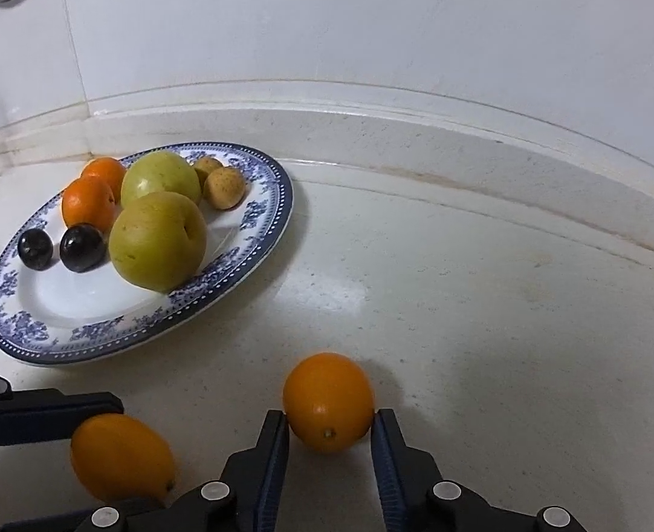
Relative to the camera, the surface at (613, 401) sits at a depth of 128mm.
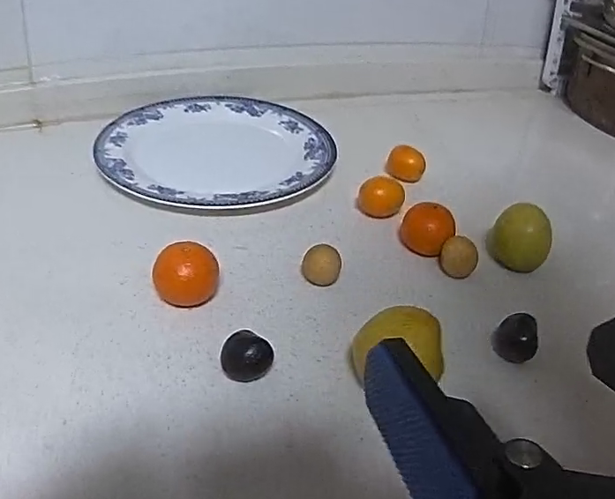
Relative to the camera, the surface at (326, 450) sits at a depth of 258mm.
